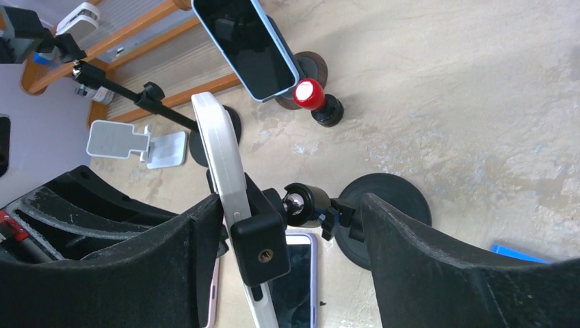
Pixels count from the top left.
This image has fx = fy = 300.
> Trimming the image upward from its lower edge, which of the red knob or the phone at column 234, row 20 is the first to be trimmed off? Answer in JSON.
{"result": "the red knob"}
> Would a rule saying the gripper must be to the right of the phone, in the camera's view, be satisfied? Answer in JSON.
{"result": "yes"}
